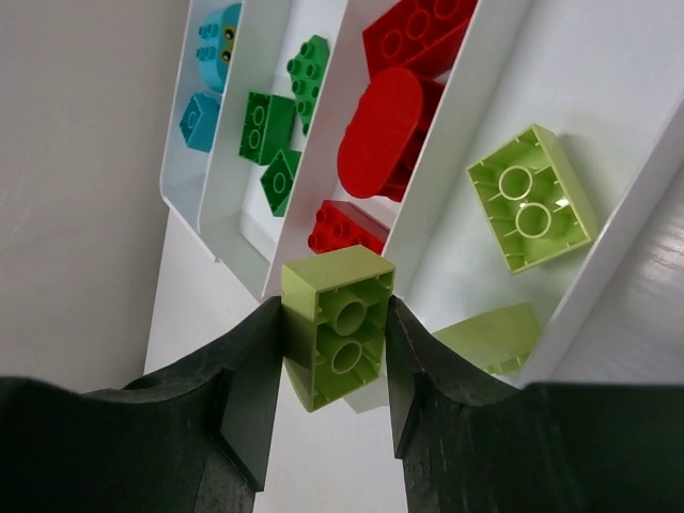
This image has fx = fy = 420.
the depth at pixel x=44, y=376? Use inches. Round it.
22 in
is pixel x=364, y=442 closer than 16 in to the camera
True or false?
true
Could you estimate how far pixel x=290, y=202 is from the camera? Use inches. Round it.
10 in
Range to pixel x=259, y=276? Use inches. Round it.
12 in
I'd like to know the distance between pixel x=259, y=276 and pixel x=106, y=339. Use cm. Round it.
40 cm
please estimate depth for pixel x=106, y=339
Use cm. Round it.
57 cm
